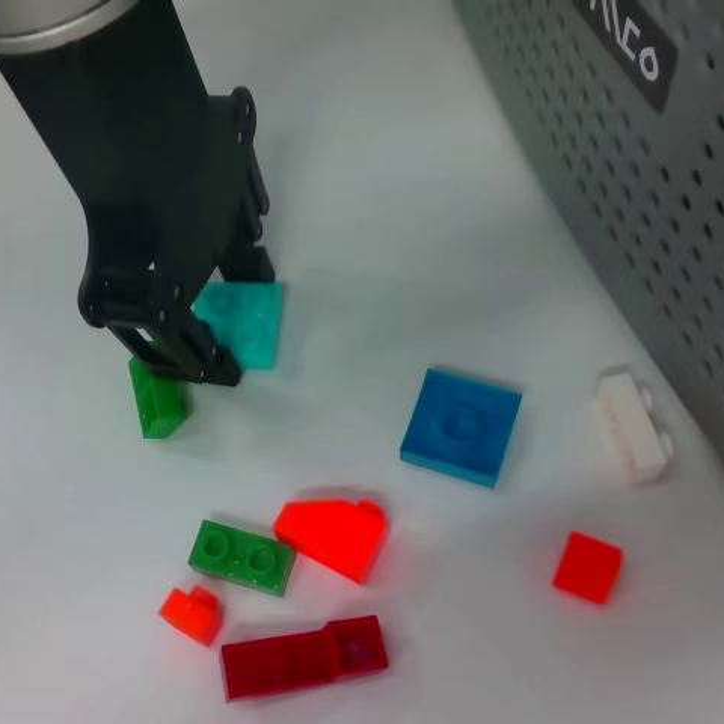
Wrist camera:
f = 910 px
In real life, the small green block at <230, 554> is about 3 centimetres long.
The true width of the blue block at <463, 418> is 3 centimetres.
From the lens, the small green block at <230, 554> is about 29 centimetres away.
